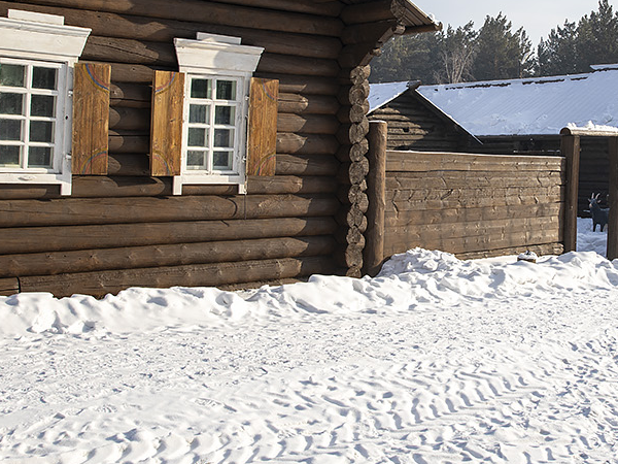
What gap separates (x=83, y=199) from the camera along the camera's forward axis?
897 cm

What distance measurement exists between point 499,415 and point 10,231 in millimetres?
5073

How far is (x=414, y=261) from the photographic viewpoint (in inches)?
435

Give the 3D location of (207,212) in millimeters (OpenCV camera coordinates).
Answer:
(-1076, -224, 9705)

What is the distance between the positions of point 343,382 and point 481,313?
318cm

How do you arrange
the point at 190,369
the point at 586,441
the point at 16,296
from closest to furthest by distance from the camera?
the point at 586,441, the point at 190,369, the point at 16,296

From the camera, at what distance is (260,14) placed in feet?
32.2

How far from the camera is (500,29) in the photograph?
66.9 meters

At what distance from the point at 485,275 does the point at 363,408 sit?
18.0 feet

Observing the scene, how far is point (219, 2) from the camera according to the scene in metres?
9.60

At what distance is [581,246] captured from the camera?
1726cm

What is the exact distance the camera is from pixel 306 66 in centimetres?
1023

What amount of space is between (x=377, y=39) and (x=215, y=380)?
500cm

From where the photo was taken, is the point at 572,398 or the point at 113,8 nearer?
the point at 572,398

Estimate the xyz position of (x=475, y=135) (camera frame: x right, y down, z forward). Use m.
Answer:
(4.99, -2.88, 25.23)

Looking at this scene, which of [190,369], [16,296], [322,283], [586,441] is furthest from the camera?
[322,283]

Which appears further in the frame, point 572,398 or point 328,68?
point 328,68

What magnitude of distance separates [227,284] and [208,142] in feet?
5.21

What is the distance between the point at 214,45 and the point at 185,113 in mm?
801

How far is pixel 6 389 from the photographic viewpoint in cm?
626

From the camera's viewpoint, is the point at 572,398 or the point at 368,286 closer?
the point at 572,398

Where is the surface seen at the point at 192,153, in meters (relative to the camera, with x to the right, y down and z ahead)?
(-1.25, -0.88, 9.70)

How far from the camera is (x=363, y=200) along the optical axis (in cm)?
1057
